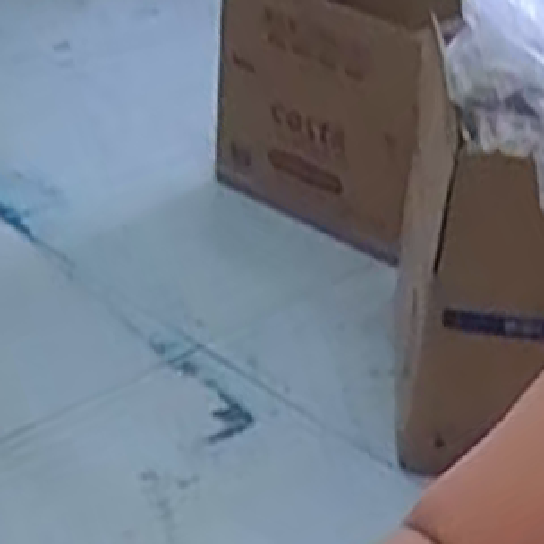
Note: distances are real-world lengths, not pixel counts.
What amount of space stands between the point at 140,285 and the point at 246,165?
0.349 metres

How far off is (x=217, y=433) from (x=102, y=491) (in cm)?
17.5

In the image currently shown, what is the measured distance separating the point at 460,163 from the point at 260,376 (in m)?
0.471

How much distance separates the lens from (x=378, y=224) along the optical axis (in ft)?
6.601

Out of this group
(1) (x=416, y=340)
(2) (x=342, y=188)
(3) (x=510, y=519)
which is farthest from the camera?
(2) (x=342, y=188)

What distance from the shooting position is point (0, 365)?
65.84 inches

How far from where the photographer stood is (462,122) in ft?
4.609

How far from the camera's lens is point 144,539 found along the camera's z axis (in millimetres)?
1429

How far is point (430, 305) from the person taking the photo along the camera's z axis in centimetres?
143.2

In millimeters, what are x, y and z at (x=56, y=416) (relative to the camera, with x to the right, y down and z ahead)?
(-270, 182, 1611)

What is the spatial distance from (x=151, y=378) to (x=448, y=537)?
1.368 metres

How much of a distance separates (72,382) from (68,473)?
0.594ft

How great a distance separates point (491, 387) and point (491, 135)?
293 millimetres

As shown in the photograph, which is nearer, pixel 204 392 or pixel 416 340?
pixel 416 340

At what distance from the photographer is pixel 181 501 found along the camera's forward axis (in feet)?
4.888

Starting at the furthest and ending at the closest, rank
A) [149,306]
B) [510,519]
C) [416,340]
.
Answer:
[149,306] → [416,340] → [510,519]

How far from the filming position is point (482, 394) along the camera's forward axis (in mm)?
1453

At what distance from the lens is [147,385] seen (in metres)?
1.673

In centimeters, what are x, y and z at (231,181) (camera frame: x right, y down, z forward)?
(-6.6, -15.0, 214.8)

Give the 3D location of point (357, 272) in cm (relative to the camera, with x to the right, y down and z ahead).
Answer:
(12.9, 0.1, 192.5)

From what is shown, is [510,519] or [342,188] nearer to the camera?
[510,519]

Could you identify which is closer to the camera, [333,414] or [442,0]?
[333,414]

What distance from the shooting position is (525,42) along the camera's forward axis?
4.764ft
